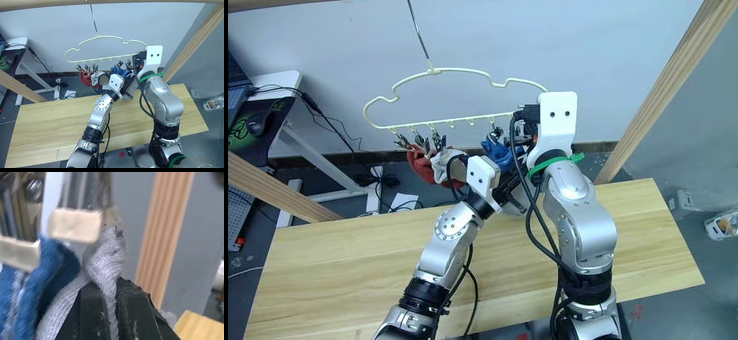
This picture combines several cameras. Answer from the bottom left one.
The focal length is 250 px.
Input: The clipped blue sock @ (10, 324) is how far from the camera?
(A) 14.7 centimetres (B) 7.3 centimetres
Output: B
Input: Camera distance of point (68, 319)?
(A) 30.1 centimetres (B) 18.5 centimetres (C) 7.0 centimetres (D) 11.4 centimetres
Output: C
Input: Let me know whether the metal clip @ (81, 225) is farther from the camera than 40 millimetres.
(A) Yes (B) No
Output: A
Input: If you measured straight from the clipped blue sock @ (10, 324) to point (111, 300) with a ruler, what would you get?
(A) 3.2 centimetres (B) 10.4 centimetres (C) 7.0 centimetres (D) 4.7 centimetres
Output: A
